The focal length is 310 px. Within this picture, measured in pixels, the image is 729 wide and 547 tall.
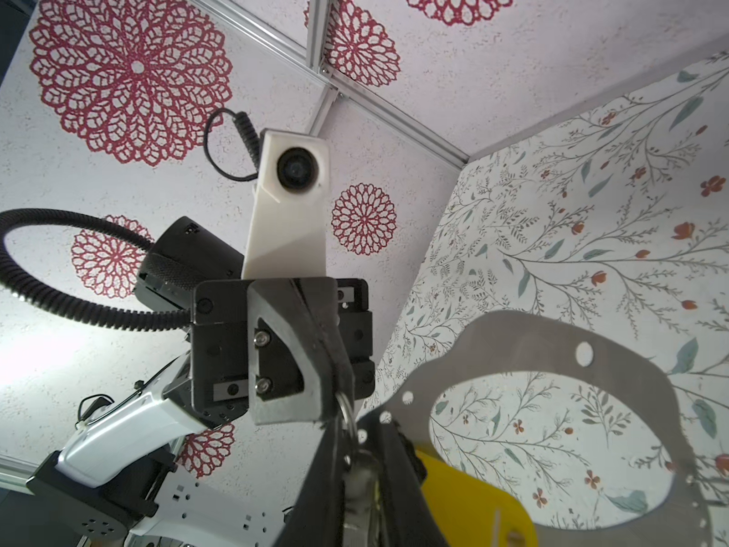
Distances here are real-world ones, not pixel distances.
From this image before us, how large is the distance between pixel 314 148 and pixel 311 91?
2.173ft

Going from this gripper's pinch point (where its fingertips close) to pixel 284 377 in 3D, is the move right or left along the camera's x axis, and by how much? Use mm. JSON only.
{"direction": "left", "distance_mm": 37}

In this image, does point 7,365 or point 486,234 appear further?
point 7,365

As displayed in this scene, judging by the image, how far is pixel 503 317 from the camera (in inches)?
16.79

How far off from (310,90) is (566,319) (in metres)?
0.69

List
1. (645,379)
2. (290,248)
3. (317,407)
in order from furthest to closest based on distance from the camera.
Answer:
(645,379) > (290,248) > (317,407)

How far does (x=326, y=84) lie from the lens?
70.4cm

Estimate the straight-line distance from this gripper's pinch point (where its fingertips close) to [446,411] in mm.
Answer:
406

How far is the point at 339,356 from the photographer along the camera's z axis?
0.354 ft

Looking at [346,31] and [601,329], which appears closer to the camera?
[601,329]

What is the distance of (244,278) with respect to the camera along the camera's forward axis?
0.17 m

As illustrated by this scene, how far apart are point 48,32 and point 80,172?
10.27 inches

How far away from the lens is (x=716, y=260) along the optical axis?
0.24 metres

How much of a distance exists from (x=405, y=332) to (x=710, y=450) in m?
0.50

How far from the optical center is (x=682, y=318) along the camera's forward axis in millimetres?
244

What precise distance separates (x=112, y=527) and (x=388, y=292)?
61.9 cm

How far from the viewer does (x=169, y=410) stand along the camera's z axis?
0.27 m

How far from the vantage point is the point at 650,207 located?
300 mm

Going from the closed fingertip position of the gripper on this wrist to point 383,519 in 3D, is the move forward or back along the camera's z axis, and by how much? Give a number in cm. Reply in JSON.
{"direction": "back", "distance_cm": 2.3}

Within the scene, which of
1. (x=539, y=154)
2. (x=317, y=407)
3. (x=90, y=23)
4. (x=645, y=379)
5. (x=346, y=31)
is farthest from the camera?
(x=90, y=23)

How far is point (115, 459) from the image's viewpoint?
1.023 feet

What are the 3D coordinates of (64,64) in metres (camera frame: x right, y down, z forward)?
(-0.614, -0.399, 0.608)

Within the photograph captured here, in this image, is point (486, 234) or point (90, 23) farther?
point (90, 23)

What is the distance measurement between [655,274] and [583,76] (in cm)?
32.0

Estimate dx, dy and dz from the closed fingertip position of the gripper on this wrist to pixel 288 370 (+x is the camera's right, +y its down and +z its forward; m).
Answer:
(-0.035, -0.004, 0.054)

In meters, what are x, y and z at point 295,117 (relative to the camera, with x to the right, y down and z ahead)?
(-0.165, -0.345, 0.714)

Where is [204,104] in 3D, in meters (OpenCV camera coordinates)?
(-0.358, -0.353, 0.670)
